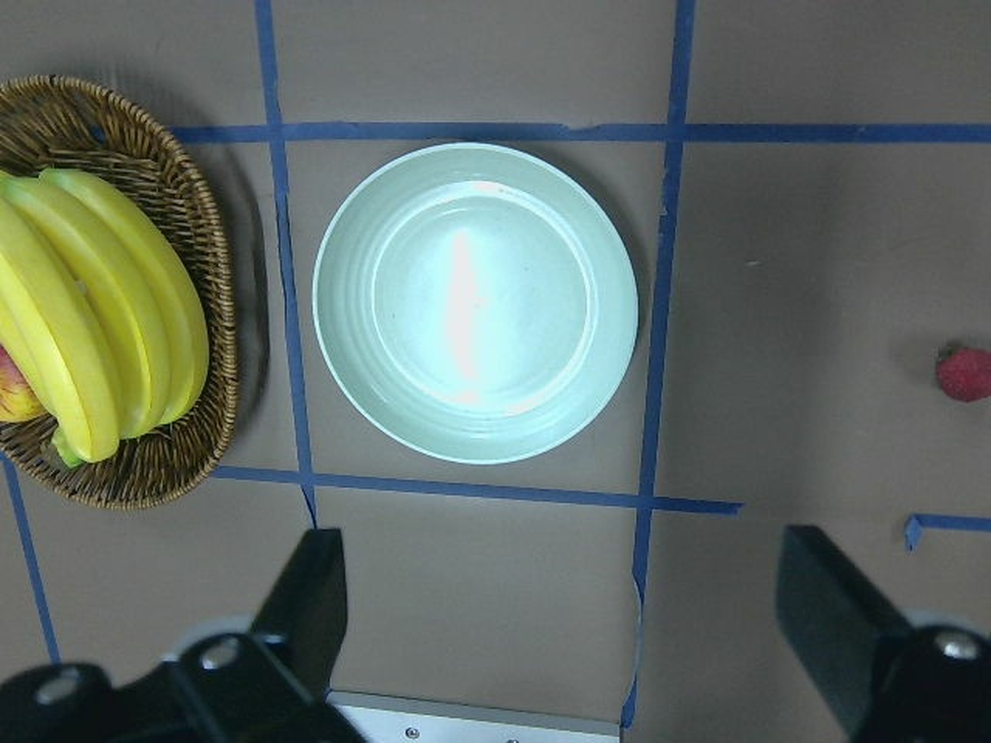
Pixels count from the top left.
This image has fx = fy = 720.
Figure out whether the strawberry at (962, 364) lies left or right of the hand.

Right, that's it.

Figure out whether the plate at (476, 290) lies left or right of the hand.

Left, that's it.

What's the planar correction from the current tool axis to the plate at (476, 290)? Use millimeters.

It's 37 mm to the left and 27 mm up in the gripper's frame.

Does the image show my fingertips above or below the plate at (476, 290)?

The fingertips appear below the plate at (476, 290) in the image.

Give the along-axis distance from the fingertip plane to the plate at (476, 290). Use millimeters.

About 298 mm, forward only.

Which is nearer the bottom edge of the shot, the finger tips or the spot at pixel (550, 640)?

The spot at pixel (550, 640) is closer to the bottom edge than the finger tips.

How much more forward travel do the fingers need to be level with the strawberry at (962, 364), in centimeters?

About 25.6 cm.

